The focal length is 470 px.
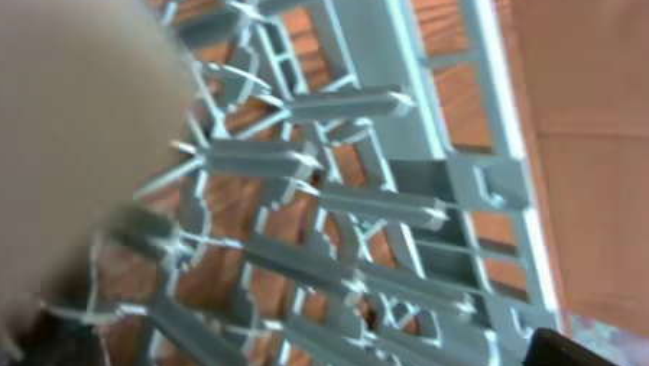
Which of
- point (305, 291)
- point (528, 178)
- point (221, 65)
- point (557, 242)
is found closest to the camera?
point (221, 65)

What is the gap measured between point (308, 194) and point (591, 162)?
28.2 cm

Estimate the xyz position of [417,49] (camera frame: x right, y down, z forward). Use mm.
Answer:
(46, -67, 236)

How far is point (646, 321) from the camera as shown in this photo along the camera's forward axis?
446 mm

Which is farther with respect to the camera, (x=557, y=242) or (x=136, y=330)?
(x=557, y=242)

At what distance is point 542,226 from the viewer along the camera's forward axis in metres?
0.46

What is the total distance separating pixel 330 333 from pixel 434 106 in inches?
5.22

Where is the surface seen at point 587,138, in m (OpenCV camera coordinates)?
(0.225, -0.038, 0.405)

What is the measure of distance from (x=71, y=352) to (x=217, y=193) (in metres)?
0.16

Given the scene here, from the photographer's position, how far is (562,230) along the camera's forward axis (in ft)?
1.52

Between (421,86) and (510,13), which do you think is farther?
(510,13)

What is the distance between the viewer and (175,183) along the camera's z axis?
219 millimetres

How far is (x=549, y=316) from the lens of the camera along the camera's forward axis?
263 mm

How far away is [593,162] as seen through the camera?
41.2cm

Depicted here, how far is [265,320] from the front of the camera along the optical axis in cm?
25.4

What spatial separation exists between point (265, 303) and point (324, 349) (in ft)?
0.14

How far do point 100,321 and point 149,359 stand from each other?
1.39 inches

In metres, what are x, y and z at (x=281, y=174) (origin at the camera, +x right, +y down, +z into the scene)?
(-0.016, -0.003, 0.173)

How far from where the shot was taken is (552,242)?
47.4 centimetres

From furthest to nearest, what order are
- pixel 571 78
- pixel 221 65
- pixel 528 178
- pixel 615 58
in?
pixel 571 78 > pixel 615 58 > pixel 528 178 > pixel 221 65

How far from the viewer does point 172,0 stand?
207mm

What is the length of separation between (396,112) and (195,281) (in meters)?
0.13
